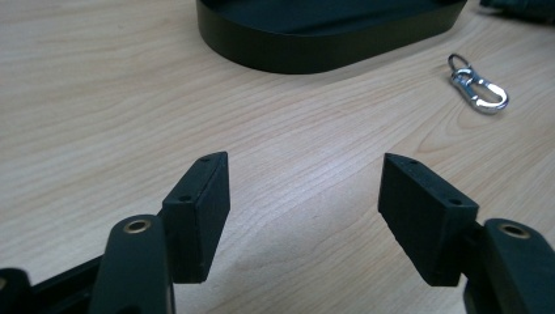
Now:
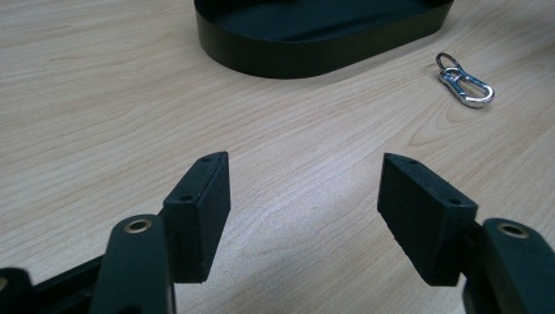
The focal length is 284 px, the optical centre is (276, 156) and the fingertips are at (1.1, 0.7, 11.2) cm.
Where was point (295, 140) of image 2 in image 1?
[296, 141]
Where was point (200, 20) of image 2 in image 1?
[200, 6]
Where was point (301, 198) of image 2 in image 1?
[302, 205]
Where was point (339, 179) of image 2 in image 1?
[343, 186]
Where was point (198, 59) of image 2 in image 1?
[196, 49]
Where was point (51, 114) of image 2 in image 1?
[34, 102]
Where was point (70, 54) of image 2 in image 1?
[58, 37]
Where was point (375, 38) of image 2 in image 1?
[384, 35]
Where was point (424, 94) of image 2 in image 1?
[434, 97]
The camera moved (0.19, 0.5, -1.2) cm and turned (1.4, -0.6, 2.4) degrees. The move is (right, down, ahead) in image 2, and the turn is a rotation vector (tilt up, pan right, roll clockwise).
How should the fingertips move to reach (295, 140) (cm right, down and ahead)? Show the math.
In image 1: (296, 141)
Lens distortion: small
Without the rotation = (296, 141) rotated by (-1.4, 0.6, -2.4) degrees = (298, 147)
Disparity in y = 147 − 140 = 7 px, too small to triangulate
Estimated depth ≈ 18.2 cm
Right of the camera = (x − centre x) × depth ÷ focal length = (295 − 276) × 18.2 ÷ 284 = 1.2 cm
Down from the camera = (y − centre y) × depth ÷ focal length = (140 − 156) × 18.2 ÷ 284 = -1.0 cm
Offset = (right, down, depth) − fingertips = (1.2, -1.0, 18.2) − (1.1, 0.7, 11.2) = (0.1, -1.7, 7.0) cm
If I closed now, would that point be between the fingertips? no
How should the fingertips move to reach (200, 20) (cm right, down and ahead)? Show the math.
In image 1: (200, 6)
Lens distortion: small
Without the rotation = (200, 6) rotated by (-1.4, 0.6, -2.4) degrees = (198, 18)
Disparity in x = 198 − 200 = -2 px, too small to triangulate
Estimated depth ≈ 22.4 cm
Right of the camera = (x − centre x) × depth ÷ focal length = (200 − 276) × 22.4 ÷ 284 = -6.0 cm
Down from the camera = (y − centre y) × depth ÷ focal length = (20 − 156) × 22.4 ÷ 284 = -10.7 cm
Offset = (right, down, depth) − fingertips = (-6.0, -10.7, 22.4) − (1.1, 0.7, 11.2) = (-7.1, -11.4, 11.2) cm
If I closed now, would that point be between the fingertips? no
